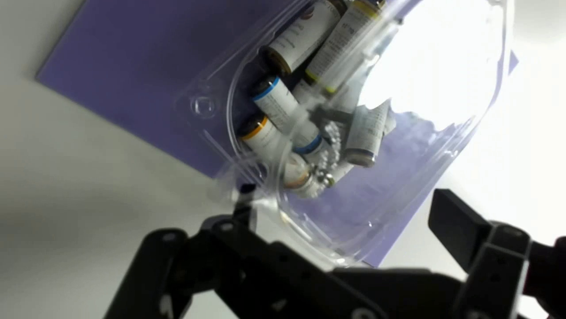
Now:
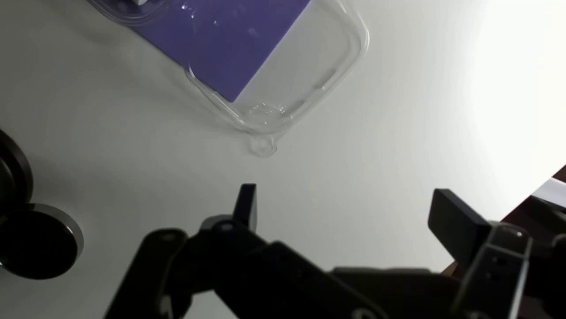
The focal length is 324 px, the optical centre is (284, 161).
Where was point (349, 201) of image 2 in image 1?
out of view
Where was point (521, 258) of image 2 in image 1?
on the gripper
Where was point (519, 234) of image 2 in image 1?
on the gripper
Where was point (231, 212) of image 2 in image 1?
on the gripper
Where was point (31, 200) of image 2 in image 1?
out of view
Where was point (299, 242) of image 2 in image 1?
out of view
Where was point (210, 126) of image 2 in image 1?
hidden
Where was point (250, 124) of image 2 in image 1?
hidden
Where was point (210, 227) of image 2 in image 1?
on the gripper
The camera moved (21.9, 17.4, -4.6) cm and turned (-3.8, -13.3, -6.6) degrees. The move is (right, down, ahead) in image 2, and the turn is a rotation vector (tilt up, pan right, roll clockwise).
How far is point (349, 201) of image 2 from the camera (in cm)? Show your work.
Match in image 1: out of view, so can't triangulate
Depth ≈ 43.3 cm
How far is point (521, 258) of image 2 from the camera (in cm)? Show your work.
Match in image 1: it moves with the camera, so can't triangulate
Depth ≈ 9.4 cm
